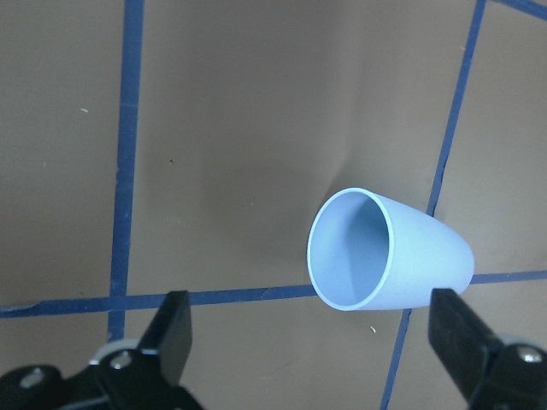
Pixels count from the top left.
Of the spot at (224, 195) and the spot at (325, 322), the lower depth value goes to the spot at (224, 195).
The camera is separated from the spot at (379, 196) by 24.3 cm.
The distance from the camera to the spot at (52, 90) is 19.9 cm.
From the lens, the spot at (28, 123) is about 19.8 cm away.
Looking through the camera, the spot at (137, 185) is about 22.5 cm away.
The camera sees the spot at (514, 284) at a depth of 38.4 cm.
